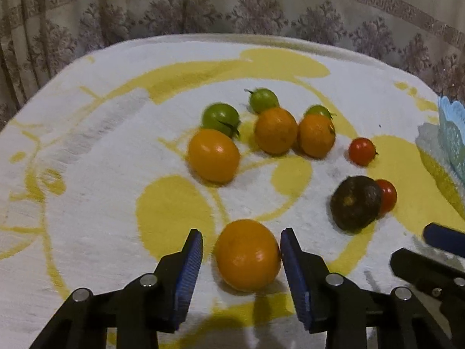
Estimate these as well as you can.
Which half of a non-mirrored copy of this photo contains the dark wrinkled fruit at (355, 202), right or left?
right
If each object's y is its pixel distance from the top edge of the image, which is farther from zero, the small red tomato at (389, 193) or the smooth orange fruit at (247, 253)?
the smooth orange fruit
In an upside-down mirrored copy of this picture, flipped only top to bottom, which half holds the small red tomato at (389, 193): right or left?
right
If a level laser beam moves downward across the image from its top, which of the smooth orange fruit at (247, 253) or the small red tomato at (389, 193) does it cross first?
the small red tomato
In the camera image, which one lacks the other on its left side: the smooth orange fruit at (247, 253) or the dark wrinkled fruit at (355, 202)?
the smooth orange fruit
